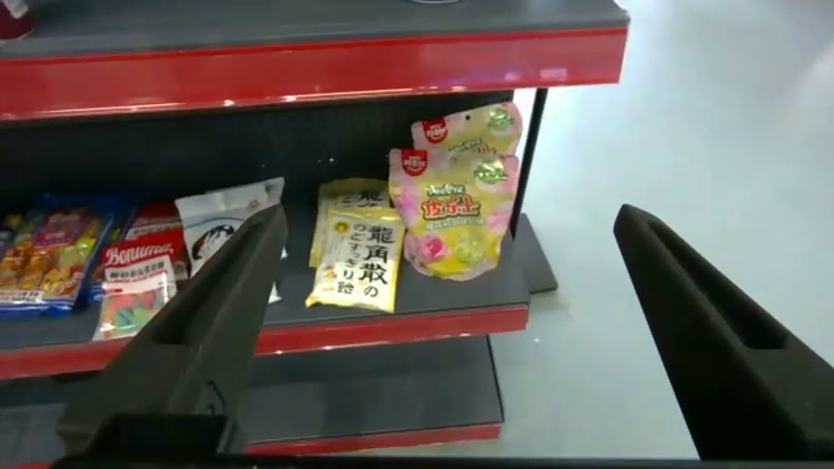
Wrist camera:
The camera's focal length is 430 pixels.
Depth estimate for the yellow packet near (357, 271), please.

64.9 centimetres.

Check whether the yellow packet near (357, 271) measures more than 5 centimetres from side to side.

Yes

